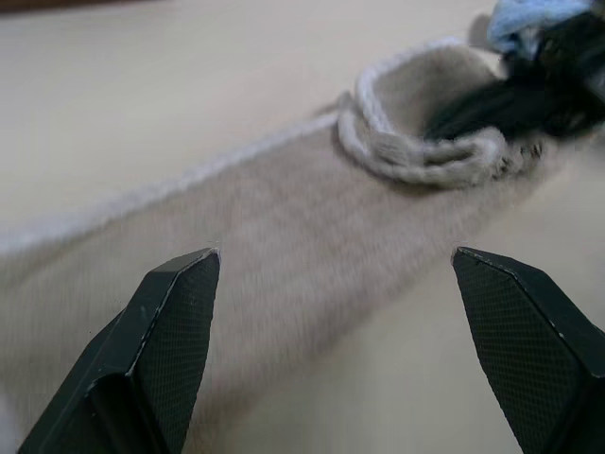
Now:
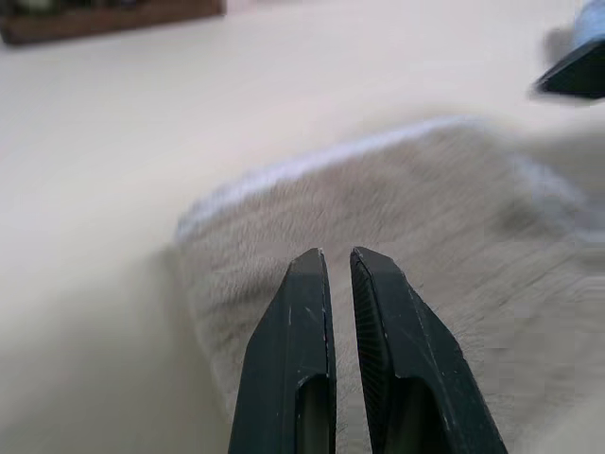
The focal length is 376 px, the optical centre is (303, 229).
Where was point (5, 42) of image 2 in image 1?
out of view
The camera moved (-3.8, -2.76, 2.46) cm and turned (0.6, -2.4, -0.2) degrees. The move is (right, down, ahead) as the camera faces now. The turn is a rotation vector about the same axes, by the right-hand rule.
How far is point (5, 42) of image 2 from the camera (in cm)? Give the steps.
Match in image 1: out of view, so can't triangulate
Depth ≈ 33.8 cm
